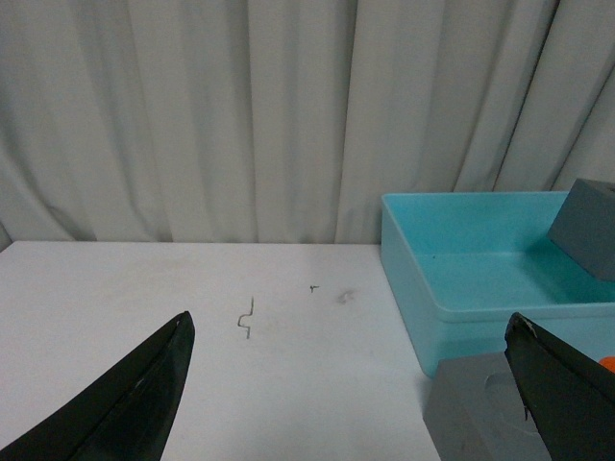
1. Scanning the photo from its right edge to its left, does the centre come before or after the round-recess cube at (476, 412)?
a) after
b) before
a
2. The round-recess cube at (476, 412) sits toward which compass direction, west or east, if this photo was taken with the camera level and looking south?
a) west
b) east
a
